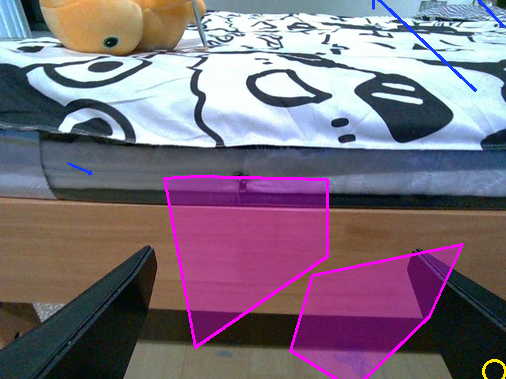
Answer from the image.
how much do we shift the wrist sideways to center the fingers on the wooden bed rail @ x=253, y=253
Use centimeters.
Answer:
Left: 0.8 cm
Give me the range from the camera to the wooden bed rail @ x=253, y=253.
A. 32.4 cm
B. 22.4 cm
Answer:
A
